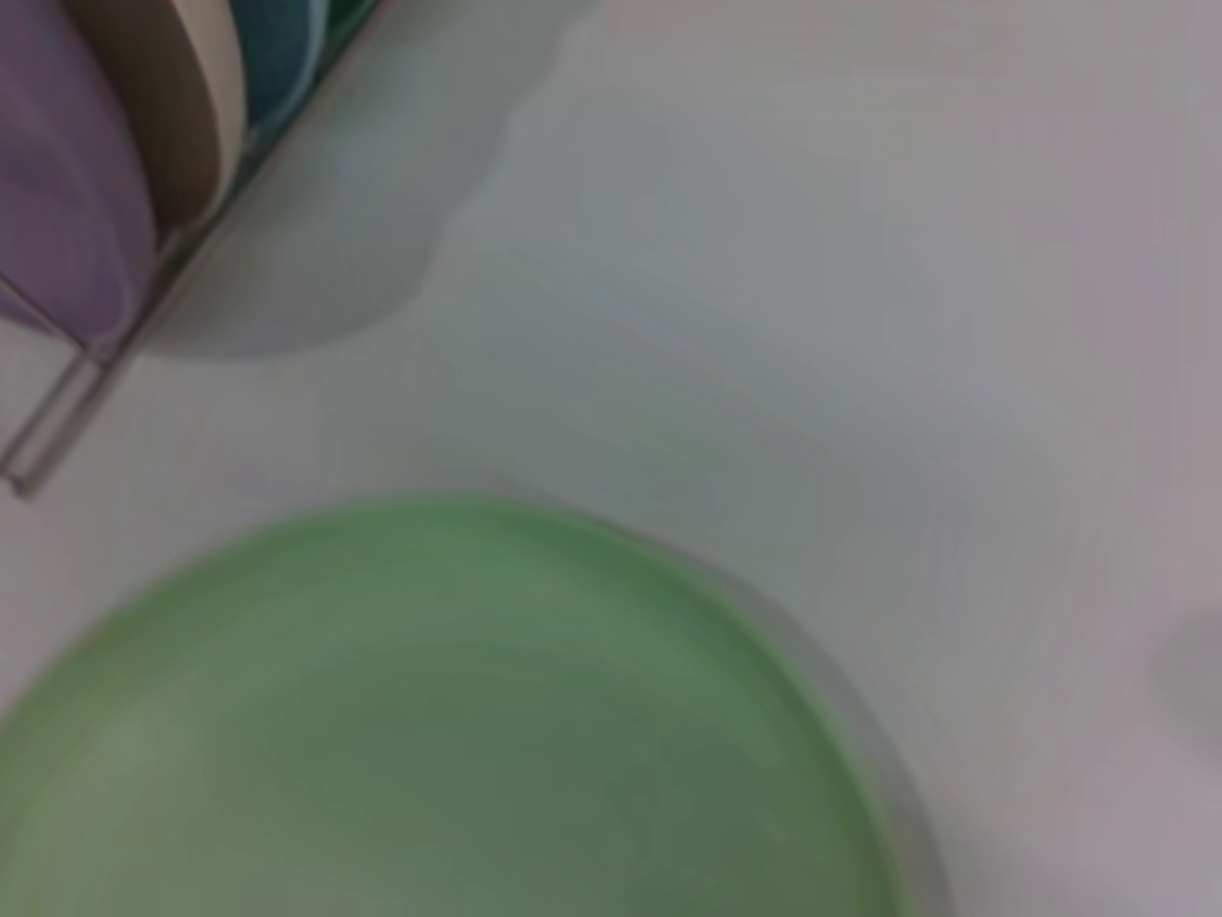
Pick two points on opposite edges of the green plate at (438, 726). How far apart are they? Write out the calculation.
Actual size ≈ 17.1 cm
Opposite edges: (16, 708), (812, 708)
Size in the image = 812 − 16 = 796 px
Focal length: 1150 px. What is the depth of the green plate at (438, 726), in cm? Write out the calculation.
Distance = focal length × actual size ÷ size in the image = 1150 × 17.1 ÷ 796 = 24.7 cm
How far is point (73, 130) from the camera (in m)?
0.211
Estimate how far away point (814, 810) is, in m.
0.225
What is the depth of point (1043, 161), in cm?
28.7
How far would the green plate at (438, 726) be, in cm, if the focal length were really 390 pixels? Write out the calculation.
Distance = focal length × actual size ÷ size in the image = 390 × 17.1 ÷ 796 = 8.4 cm
